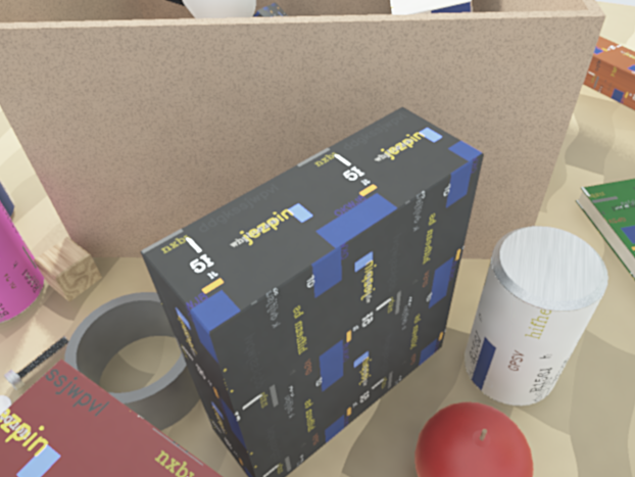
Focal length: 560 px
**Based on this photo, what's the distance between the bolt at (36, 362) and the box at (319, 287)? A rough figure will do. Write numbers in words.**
twenty-eight centimetres

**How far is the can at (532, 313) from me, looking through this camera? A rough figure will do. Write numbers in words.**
thirty-two centimetres

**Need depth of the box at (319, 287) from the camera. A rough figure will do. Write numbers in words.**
twenty-six centimetres

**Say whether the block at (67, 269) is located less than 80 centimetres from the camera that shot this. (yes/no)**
yes

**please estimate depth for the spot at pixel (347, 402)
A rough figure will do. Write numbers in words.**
thirty-seven centimetres

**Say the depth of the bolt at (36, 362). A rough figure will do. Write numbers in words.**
forty-three centimetres

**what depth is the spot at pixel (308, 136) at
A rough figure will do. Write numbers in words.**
forty-one centimetres

